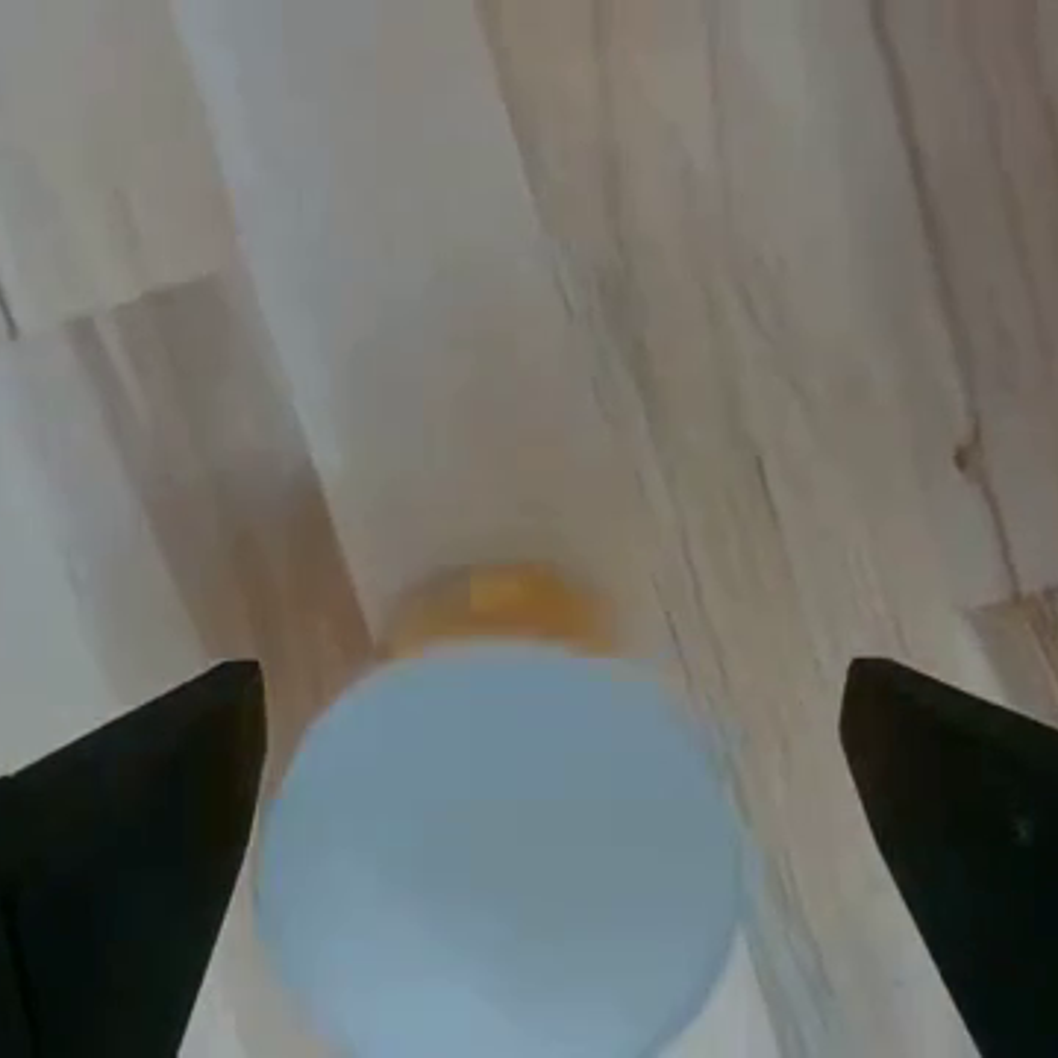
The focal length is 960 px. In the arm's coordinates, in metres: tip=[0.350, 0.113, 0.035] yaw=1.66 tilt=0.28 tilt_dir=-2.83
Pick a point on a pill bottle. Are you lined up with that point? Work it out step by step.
Pill bottle: at (501, 853)
Spot straight below the gripper: (565, 704)
Gap right in the picture ≈ -0.006 m
Gap up in the picture ≈ -0.008 m
Picture right, in the arm's axes = (cos(yaw), sin(yaw)) = (cos(1.66), sin(1.66)) = (-0.089, 0.996)
Picture up, in the arm's axes = (-sin(yaw), cos(yaw)) = (-0.996, -0.089)
Move = gap right * picture right + gap up * picture up = -0.006 * (-0.089, 0.996) + (-0.008) * (-0.996, -0.089) = (0.009, -0.005) m
Target = tip + move = (0.350, 0.113) + (0.009, -0.005) = (0.359, 0.108) m
Distance to move = sqrt(0.009^2 + (-0.005)^2) = 0.010 m
Lined up (within 0.02 m)? 0.010 < 0.02, so yes
